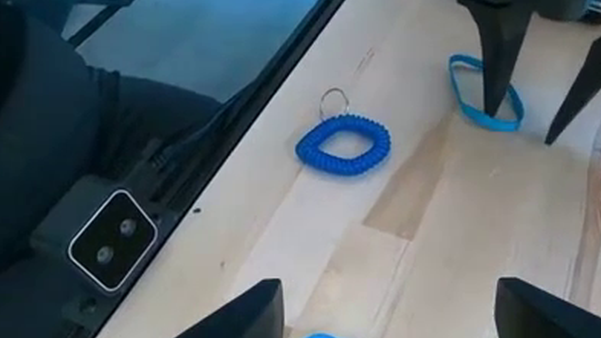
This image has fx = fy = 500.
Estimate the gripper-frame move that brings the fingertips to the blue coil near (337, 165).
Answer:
left by 2.1 centimetres; down by 2.5 centimetres; forward by 19.5 centimetres
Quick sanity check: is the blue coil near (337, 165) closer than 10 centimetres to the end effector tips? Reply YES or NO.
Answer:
NO
